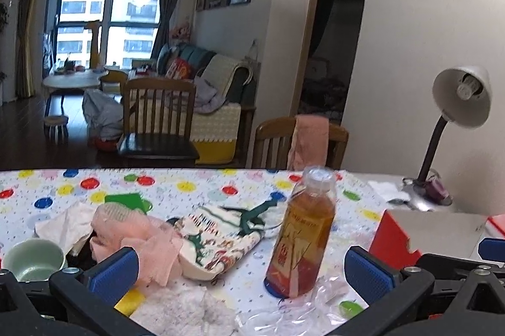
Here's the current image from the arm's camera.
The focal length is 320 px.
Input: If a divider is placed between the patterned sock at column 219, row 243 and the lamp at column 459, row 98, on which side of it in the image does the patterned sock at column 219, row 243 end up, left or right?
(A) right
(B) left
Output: B
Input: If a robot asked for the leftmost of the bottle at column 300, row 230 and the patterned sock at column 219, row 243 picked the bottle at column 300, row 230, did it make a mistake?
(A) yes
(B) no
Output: A
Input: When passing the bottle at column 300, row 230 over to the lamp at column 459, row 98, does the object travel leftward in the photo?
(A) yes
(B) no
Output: B
